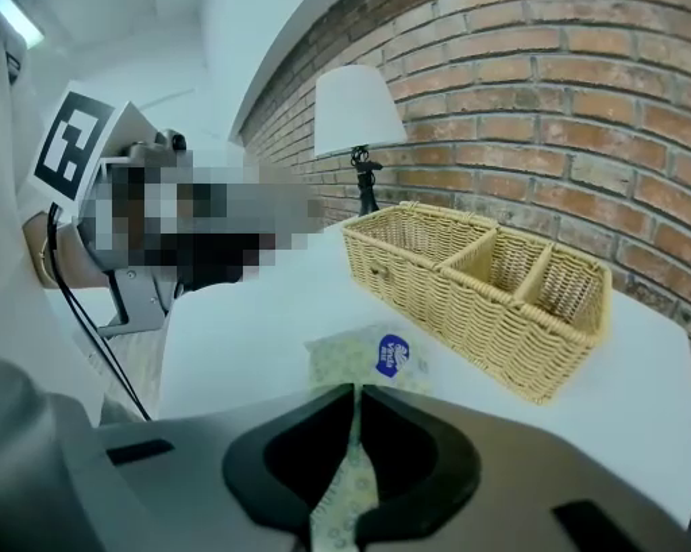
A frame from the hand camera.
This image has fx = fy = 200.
Along the viewing direction, how far away is the surface at (x=236, y=321) in cm? A rough figure will do.

31 cm

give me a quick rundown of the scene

A gripper is over a white table, with a patterned packet with a blue label at its jaws. A wicker basket with dividers sits on the table, and a lamp stands behind it against a brick wall. On the left, another device with a black and white marker is partly pixelated.

Give me the direct distance from the three-compartment wicker holder at (x=473, y=292) to the surface at (x=493, y=154). (in cm) A rough figure will do.

38 cm

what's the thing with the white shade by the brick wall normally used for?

Lighting a room

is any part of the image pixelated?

Yes, a patch on the left

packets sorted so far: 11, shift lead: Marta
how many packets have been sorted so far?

11 packets

For the surface at (x=307, y=348) and the three-compartment wicker holder at (x=473, y=292), which is farther from the camera?

the surface at (x=307, y=348)

Can you see whether the surface at (x=408, y=253) or the surface at (x=262, y=321) is farther from the camera?

the surface at (x=262, y=321)

